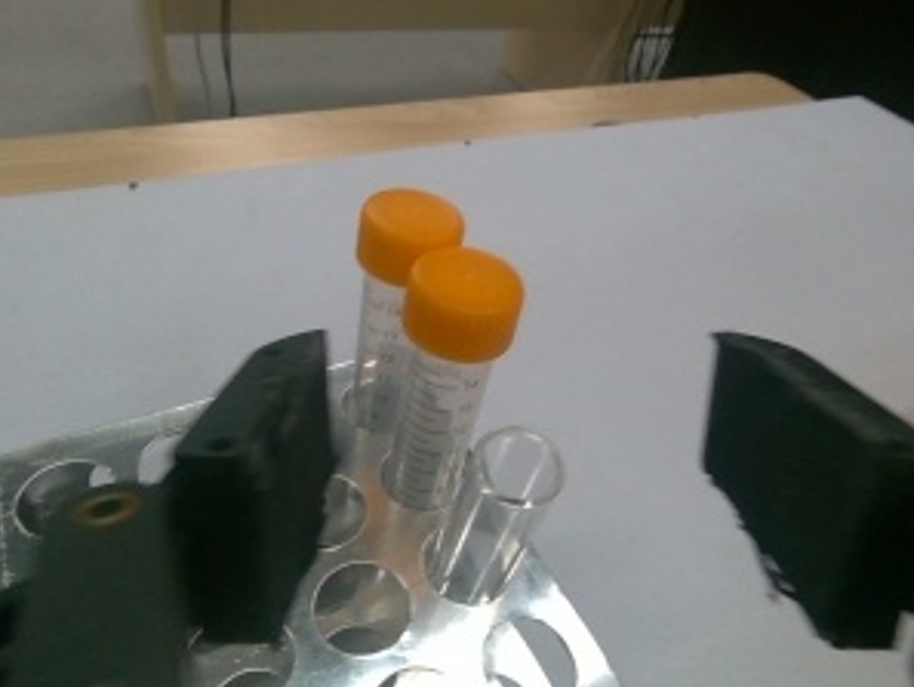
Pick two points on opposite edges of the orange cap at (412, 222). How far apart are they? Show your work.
True size ~ 2.1 cm
Edge pixels: (361, 260), (444, 200)
Size in pixels = sqrt((444 - 361)**2 + (260 - 200)**2) = 102 px
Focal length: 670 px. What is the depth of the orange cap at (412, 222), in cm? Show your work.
Depth = focal length * true size / size in pixels = 670 * 2.1 / 102 = 13.8 cm
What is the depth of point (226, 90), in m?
1.479
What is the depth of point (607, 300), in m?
0.332
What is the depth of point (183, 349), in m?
0.270
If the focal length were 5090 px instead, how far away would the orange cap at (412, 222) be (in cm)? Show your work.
Depth = focal length * true size / size in pixels = 5090 * 2.1 / 102 = 104.8 cm
